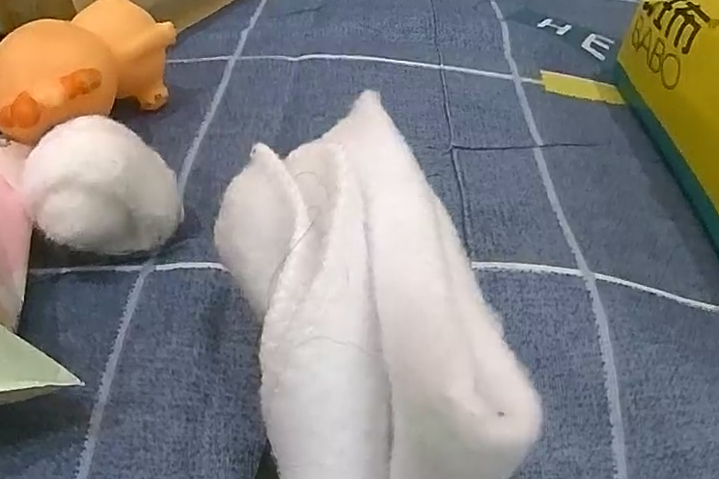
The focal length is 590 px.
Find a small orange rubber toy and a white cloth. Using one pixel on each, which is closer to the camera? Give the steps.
Small orange rubber toy: at (53, 71), depth ~ 15.6 cm
White cloth: at (397, 398), depth ~ 8.4 cm
Compare the depths: 8.4 < 15.6
Closer to the camera: white cloth
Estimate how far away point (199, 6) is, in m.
0.264
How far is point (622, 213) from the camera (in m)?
0.184
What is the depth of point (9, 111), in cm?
15.2
